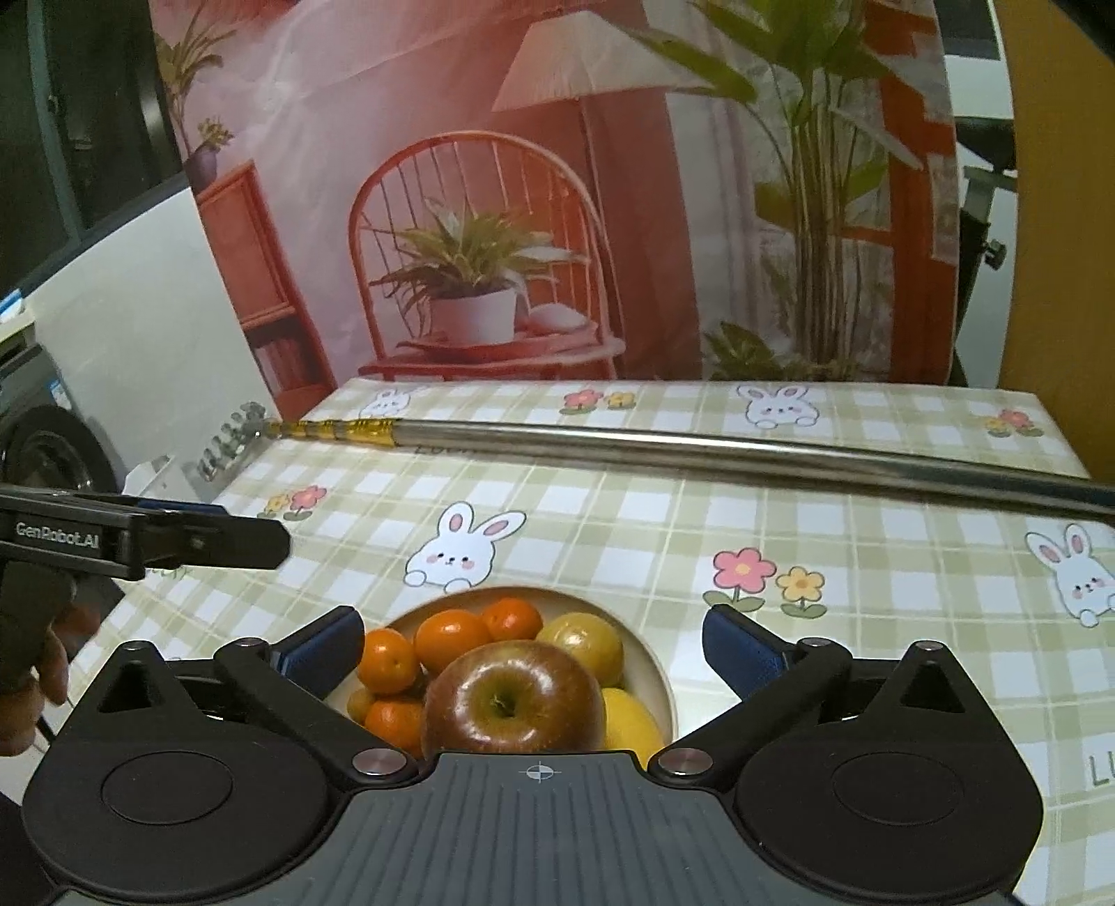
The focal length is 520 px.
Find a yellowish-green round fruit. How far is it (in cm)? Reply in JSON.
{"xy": [586, 637], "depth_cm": 28.6}
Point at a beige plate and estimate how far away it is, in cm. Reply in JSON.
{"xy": [644, 677], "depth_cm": 28.2}
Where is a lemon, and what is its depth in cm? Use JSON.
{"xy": [628, 725], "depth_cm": 22.9}
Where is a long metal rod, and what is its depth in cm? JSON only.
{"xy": [842, 470], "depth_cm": 38.2}
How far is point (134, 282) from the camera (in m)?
1.145
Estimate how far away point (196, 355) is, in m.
1.322
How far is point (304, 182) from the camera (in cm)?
75.5
